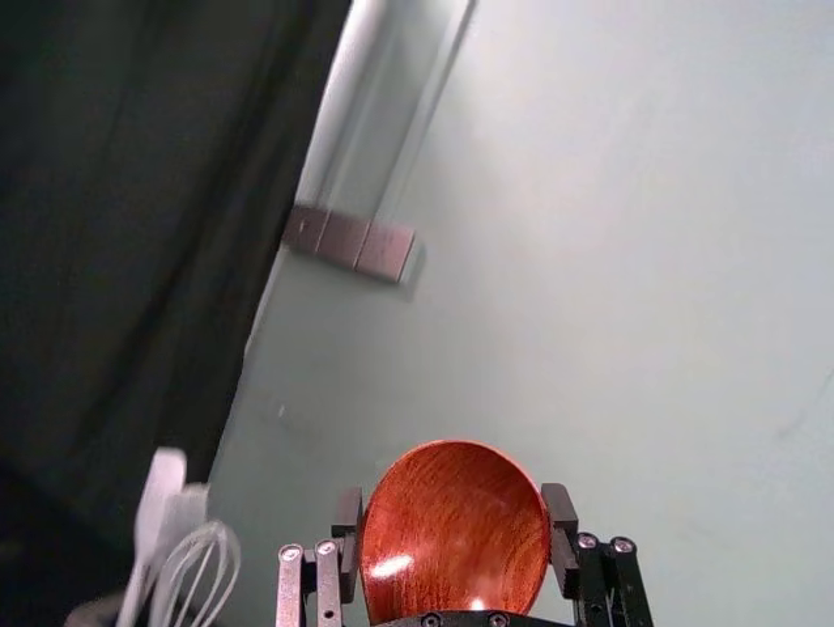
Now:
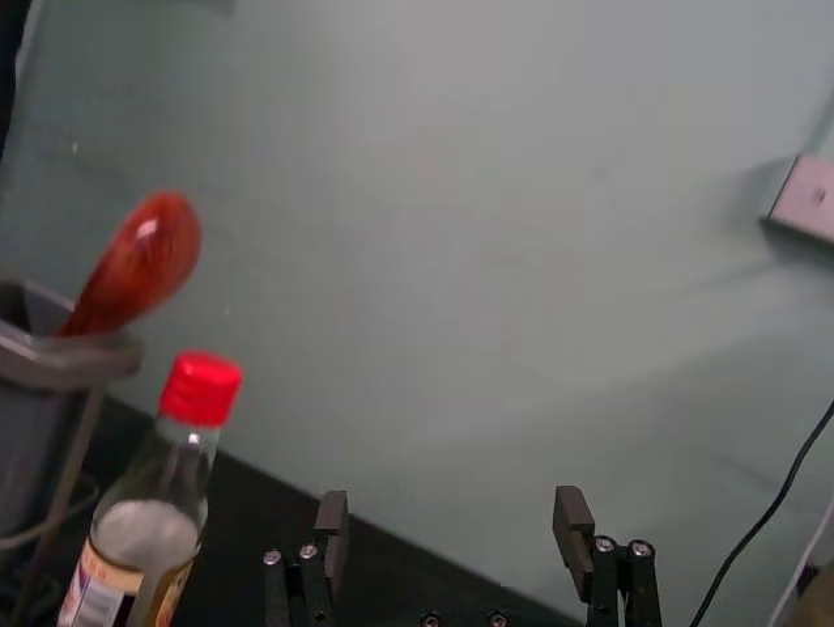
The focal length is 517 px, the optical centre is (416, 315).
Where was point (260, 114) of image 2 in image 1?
[435, 383]
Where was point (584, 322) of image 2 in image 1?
[798, 609]
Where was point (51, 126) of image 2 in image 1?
[265, 392]
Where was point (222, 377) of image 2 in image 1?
out of view
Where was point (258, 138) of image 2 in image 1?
[433, 403]
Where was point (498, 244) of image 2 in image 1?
[678, 511]
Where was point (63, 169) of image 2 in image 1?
[271, 428]
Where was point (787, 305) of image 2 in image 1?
out of view
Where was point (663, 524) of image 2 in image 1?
out of view
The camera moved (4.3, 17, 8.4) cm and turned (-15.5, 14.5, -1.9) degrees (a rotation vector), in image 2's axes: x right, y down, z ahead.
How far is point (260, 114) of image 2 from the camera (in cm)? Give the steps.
Match in image 1: (435, 383)
Lens distortion: small
With the camera's turn undone = (435, 383) rotated by (15.5, -14.5, 1.9) degrees = (302, 240)
Shift in y = 240 - 114 = 126 px
Pixels from centre = 240 - 315 = -75 px
Depth = (focal length × move down - pixels from centre × move ahead) / shift = (517 × 17 - (-75) × 8.4) / 126 = (8789 - (-630)) / 126 = 9419 / 126 = 74.8 cm
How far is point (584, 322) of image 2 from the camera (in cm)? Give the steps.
Match in image 1: (798, 609)
Lens distortion: small
With the camera's turn undone = (798, 609) rotated by (15.5, -14.5, 1.9) degrees = (593, 429)
Shift in y = 429 - 322 = 107 px
Pixels from centre = 429 - 315 = 114 px
Depth = (focal length × move down - pixels from centre × move ahead) / shift = (517 × 17 - 114 × 8.4) / 107 = (8789 - 957.6) / 107 = 7831.4 / 107 = 73.2 cm
